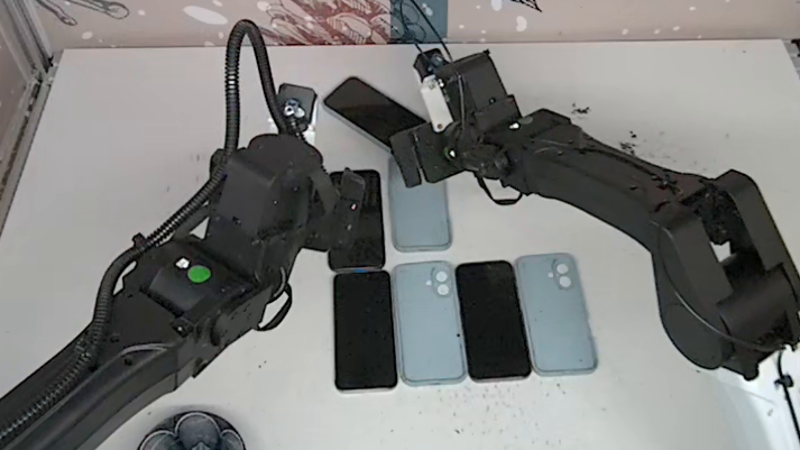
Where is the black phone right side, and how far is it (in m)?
(488, 301), 0.969 m
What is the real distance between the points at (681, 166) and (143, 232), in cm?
77.8
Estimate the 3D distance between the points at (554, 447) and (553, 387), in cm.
6.6
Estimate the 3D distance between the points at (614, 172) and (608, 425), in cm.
35.1
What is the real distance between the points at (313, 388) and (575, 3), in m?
0.690
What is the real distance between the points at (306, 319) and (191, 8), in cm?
53.6
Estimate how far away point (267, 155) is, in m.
0.598
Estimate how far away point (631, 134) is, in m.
1.149
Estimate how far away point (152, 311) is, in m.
0.538
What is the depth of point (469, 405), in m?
0.895
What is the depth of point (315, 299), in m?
0.995
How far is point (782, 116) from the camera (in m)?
1.176
